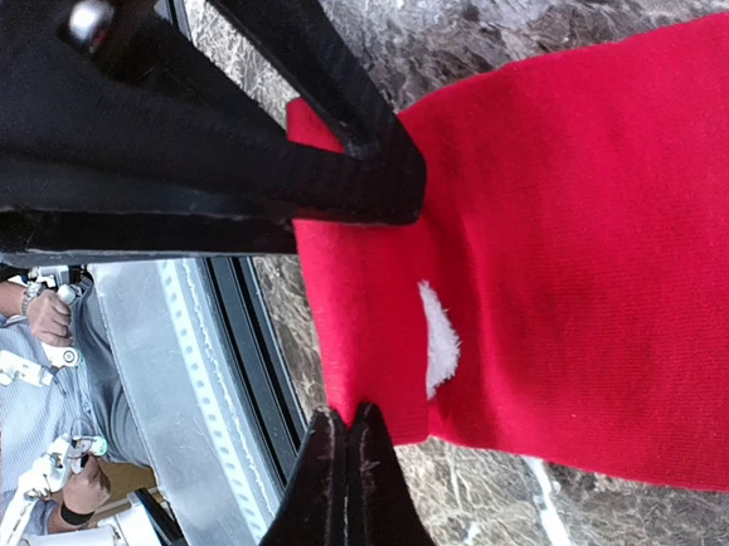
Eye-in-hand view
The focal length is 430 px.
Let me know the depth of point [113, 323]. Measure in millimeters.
472 mm, roughly.
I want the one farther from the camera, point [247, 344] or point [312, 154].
Probably point [247, 344].
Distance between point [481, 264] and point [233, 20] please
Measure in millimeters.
About 65 mm apart.
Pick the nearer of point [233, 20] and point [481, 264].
Point [233, 20] is the nearer one.
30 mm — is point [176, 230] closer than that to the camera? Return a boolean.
False
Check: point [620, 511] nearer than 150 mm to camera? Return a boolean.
True
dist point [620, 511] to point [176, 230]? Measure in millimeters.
Around 110 mm, point to point.
